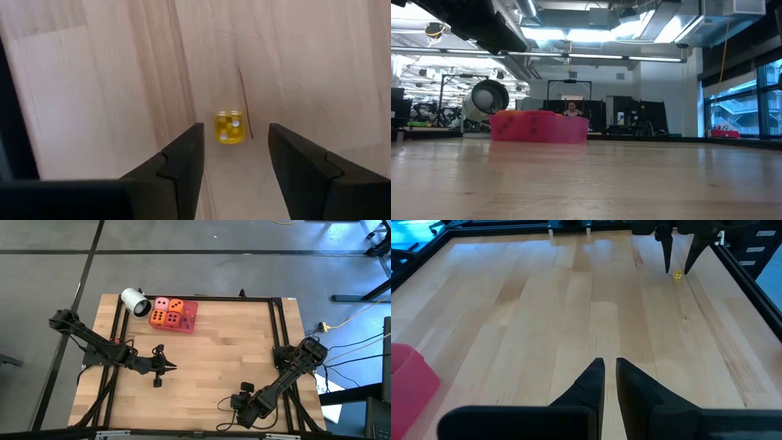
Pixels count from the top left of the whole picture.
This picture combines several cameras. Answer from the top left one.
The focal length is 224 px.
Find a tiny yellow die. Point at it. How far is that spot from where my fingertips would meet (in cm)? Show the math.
Where the fingertips would meet: at (239, 134), depth ≈ 10.9 cm
Tiny yellow die: at (230, 127), depth ≈ 10.8 cm
Forward = object depth − fingertip depth = 10.8 − 10.9 = -0.1 cm
Right of the fingertips ≈ -0.4 cm
Down from the fingertips ≈ -0.3 cm
Total distance = √(forward² + right² + down²) = √((-0.1)² + (-0.4)² + (-0.3)²) = 0.5 cm
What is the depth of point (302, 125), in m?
0.11
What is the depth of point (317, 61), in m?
0.11
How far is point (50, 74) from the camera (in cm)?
11.2
